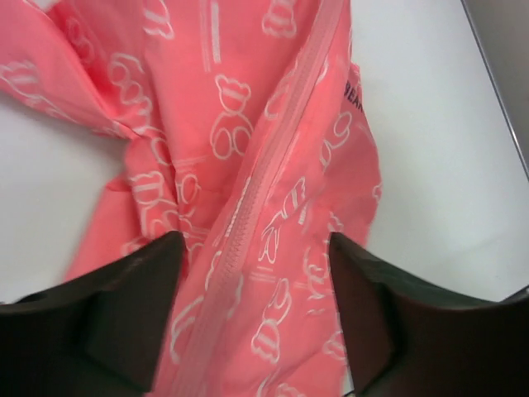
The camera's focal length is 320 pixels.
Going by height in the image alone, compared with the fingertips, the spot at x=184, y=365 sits lower.
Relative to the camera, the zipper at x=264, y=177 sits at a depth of 23.1 cm.
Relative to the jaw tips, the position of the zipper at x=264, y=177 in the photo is higher.
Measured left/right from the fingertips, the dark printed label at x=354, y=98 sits 8.8 cm right.
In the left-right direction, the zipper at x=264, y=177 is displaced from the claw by 0.5 cm right.
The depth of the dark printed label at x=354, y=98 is 30.3 cm.
